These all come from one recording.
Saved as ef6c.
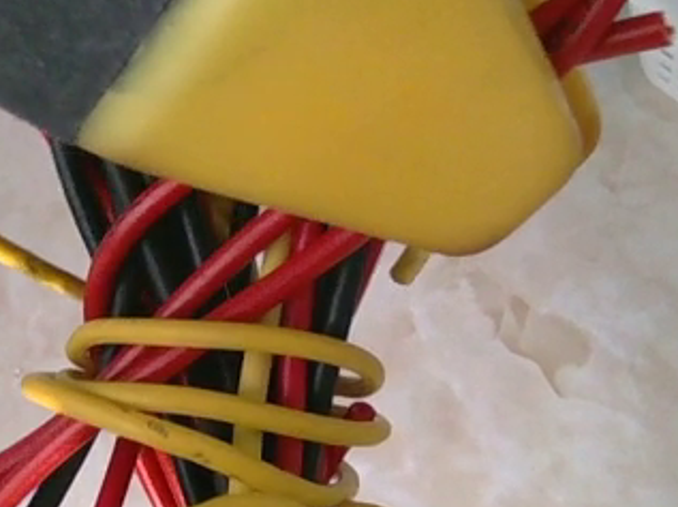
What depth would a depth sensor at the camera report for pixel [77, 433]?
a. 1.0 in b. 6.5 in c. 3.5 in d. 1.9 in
c
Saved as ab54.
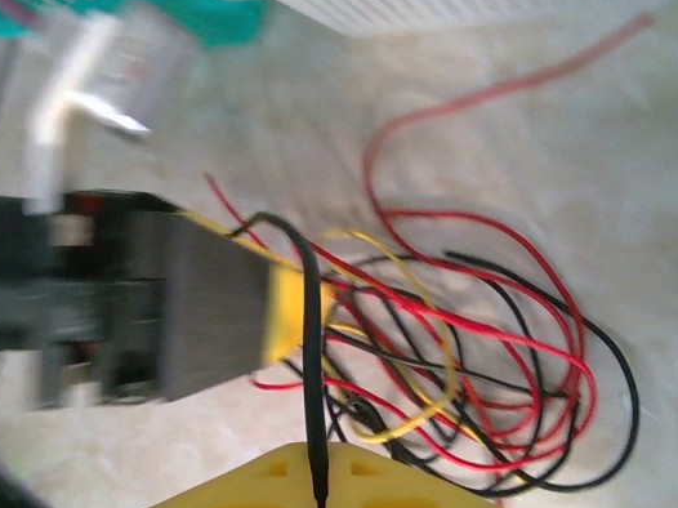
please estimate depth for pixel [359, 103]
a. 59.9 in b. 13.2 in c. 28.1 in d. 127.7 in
b
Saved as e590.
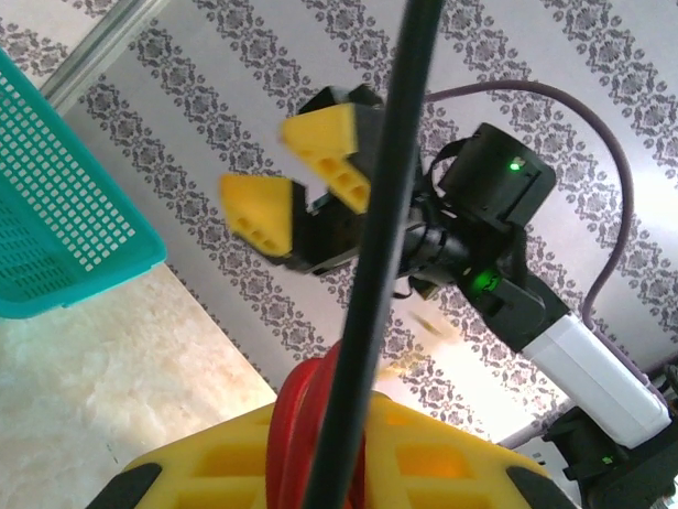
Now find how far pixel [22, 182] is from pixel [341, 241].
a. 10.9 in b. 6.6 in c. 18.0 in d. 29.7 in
c
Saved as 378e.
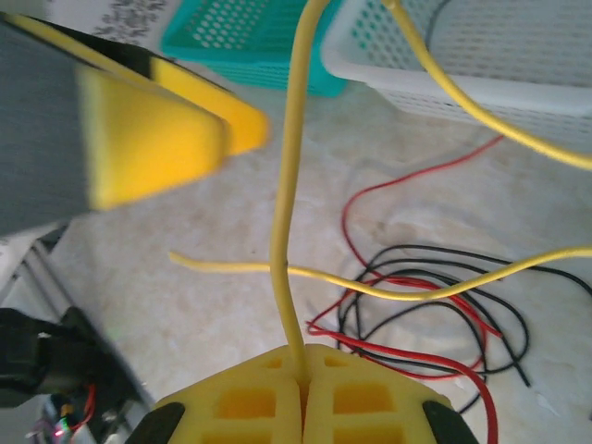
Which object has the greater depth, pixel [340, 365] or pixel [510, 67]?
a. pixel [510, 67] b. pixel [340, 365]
a
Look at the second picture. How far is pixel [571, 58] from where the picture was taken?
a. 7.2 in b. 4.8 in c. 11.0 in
c
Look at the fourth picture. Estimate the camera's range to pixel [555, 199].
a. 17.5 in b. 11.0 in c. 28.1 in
b
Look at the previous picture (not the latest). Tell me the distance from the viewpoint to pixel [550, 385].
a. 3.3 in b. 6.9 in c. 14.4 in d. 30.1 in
d
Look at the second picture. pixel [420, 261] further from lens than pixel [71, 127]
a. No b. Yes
b
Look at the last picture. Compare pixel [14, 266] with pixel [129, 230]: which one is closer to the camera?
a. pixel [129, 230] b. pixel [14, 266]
a
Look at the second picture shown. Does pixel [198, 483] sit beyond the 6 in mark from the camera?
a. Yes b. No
a
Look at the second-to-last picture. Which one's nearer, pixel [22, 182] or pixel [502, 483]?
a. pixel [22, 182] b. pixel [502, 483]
b
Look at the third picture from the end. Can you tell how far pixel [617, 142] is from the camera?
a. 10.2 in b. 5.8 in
a
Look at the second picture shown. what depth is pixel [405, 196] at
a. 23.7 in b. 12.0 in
b
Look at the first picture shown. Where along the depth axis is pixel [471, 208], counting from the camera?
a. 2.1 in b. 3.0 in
b
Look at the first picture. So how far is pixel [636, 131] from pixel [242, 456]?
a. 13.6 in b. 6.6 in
a
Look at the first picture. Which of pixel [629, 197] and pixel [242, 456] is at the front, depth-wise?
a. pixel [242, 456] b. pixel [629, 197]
a
